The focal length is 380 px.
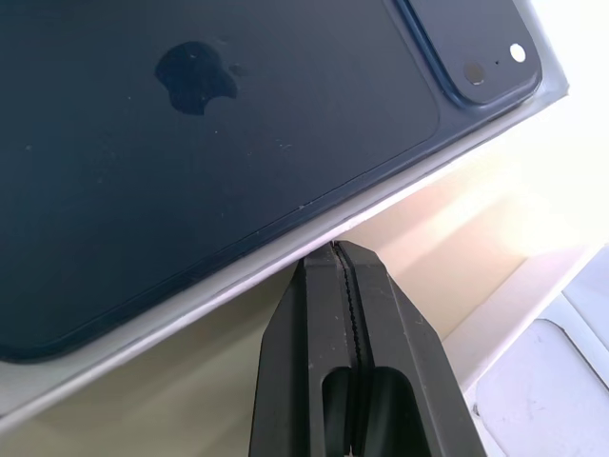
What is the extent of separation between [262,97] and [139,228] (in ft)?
0.127

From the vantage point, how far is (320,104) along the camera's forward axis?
0.087m

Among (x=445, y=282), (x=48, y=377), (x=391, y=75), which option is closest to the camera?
(x=48, y=377)

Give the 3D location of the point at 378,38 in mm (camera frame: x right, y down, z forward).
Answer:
(20, -48, 93)

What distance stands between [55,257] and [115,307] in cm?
1.5

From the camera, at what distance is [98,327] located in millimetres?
71

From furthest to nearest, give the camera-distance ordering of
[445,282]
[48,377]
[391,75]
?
[445,282]
[391,75]
[48,377]

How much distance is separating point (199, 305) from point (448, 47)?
9.1 cm

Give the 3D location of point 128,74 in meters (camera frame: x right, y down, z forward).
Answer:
(-0.036, -0.032, 0.078)

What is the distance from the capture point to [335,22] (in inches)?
3.55

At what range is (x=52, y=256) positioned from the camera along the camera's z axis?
71mm

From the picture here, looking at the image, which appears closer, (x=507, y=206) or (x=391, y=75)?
(x=391, y=75)

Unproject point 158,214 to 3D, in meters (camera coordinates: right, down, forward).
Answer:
(-0.029, -0.003, 0.076)

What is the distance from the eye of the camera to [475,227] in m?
0.133

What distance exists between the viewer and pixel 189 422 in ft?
0.306

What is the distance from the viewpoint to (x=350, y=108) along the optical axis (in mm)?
89

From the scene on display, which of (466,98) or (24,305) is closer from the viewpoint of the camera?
(24,305)

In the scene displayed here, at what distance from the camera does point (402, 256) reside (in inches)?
4.75

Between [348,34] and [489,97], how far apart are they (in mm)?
43

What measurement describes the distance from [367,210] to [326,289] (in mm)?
26

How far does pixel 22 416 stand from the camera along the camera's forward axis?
0.067 meters

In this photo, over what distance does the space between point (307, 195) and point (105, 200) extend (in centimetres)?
4.2

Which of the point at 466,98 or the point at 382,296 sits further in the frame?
the point at 466,98
